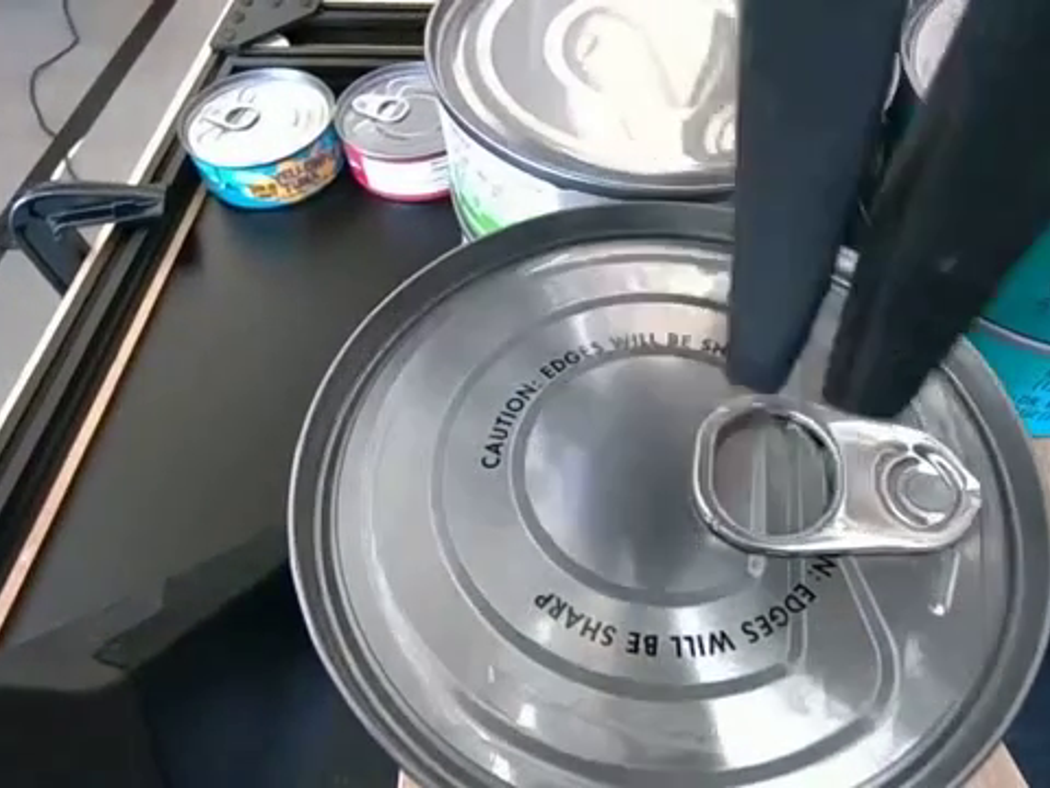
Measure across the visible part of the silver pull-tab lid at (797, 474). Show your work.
Real size: about 3.2 cm
Edge pixels: (694, 474), (970, 474)
Size in pixels = 970 - 694 = 276 px
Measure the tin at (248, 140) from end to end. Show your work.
Real size: about 7.9 cm
Edge pixels: (186, 149), (333, 129)
Size in pixels = sqrt((333 - 186)^2 + (149 - 129)^2) = 148 px
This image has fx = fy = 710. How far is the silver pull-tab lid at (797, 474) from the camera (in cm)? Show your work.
Distance = focal length * real size / size in pixels = 710 * 3.2 / 276 = 8.2 cm
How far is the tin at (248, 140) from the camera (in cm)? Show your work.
Distance = focal length * real size / size in pixels = 710 * 7.9 / 148 = 37.9 cm
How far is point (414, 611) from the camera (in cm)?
7.9
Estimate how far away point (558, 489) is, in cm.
8.6
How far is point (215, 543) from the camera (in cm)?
29.4
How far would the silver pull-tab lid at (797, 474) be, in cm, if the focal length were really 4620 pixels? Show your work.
Distance = focal length * real size / size in pixels = 4620 * 3.2 / 276 = 53.6 cm
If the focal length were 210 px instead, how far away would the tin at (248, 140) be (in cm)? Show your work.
Distance = focal length * real size / size in pixels = 210 * 7.9 / 148 = 11.2 cm
